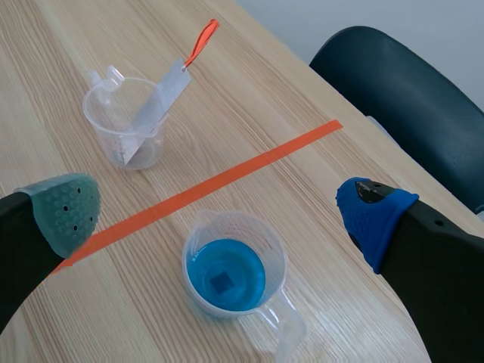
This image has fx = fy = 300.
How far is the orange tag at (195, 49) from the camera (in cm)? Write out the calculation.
Real span: about 5.9 cm
Endpoints: (184, 66), (216, 20)
Apparent span = sqrt((216 - 184)^2 + (66 - 20)^2) = 56 px
Distance = focal length * real span / apparent span = 300 * 5.9 / 56 = 31.6 cm
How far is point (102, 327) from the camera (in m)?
0.287
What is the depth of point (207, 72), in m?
0.533
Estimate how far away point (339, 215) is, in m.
0.418
